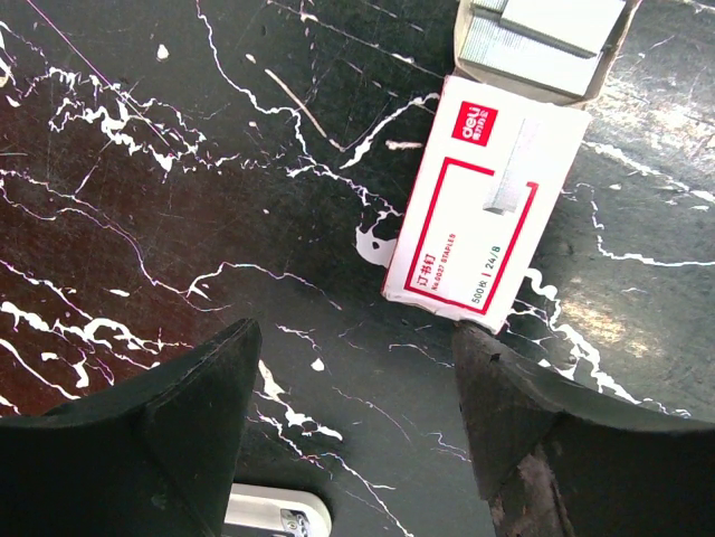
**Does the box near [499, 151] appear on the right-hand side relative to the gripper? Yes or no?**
yes

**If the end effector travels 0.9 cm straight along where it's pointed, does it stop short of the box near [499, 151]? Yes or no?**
yes

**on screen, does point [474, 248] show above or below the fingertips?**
above

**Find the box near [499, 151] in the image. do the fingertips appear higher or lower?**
lower

